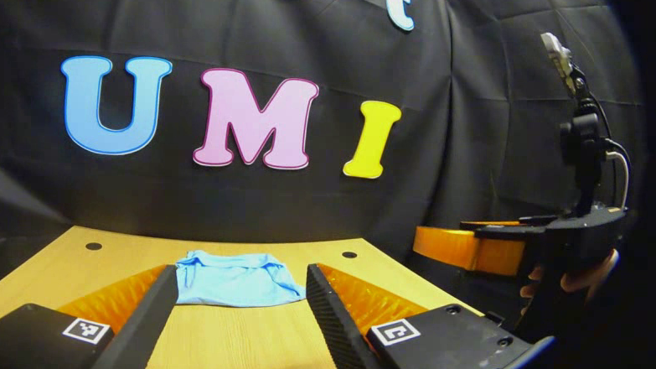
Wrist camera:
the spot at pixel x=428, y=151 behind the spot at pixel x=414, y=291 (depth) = 32 centimeters
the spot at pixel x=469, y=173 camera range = 104 centimeters
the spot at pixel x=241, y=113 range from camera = 69 centimeters
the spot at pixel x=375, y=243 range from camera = 109 centimeters
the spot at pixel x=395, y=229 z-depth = 108 centimeters
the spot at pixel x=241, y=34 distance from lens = 63 centimeters
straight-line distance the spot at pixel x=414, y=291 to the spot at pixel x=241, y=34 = 98 centimeters
